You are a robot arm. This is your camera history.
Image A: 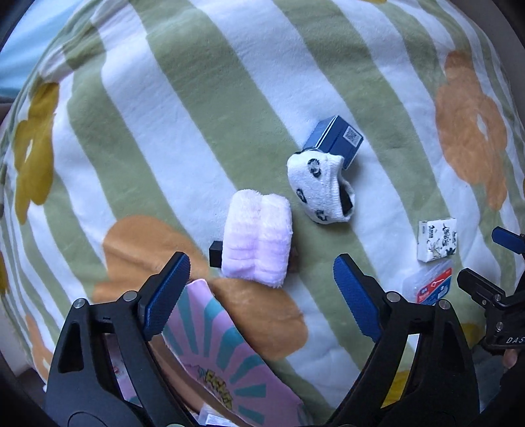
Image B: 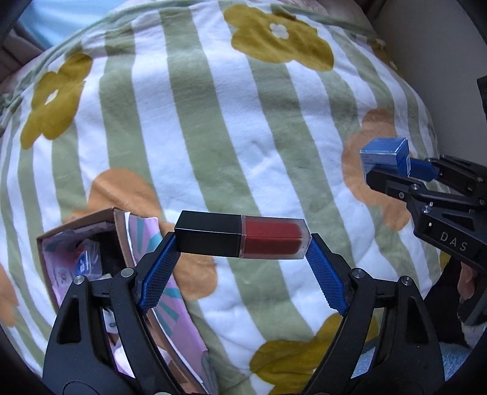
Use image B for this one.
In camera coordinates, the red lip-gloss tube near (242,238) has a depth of 105 millimetres.
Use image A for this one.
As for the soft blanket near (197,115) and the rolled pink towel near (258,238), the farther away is the soft blanket.
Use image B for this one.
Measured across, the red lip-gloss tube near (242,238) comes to 26 millimetres.
